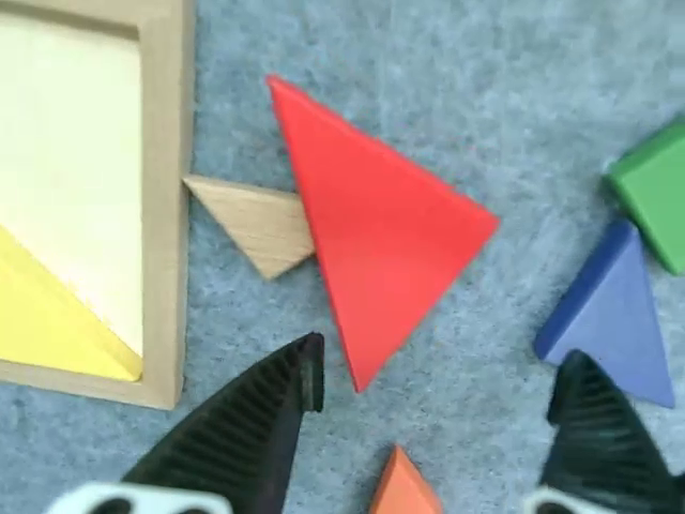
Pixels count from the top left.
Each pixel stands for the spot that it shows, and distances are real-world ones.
- Euclidean the spot at pixel [393, 78]–the spot at pixel [118, 305]: 10.3 cm.
- closest between the spot at pixel [118, 305] and the spot at pixel [218, 58]: The spot at pixel [218, 58].
- the spot at pixel [657, 412] to the spot at pixel [218, 58] straight line: 17.1 cm.
- the spot at pixel [14, 64] z distance from camera: 11.7 cm.
- deeper object, the spot at pixel [657, 412] vs the spot at pixel [171, 61]: The spot at pixel [657, 412].
- depth to the spot at pixel [325, 213]: 11.4 cm.
- the spot at pixel [325, 213] → the spot at pixel [14, 64] length: 8.4 cm.
- the spot at pixel [393, 78] distance from viewpoint: 11.8 cm.
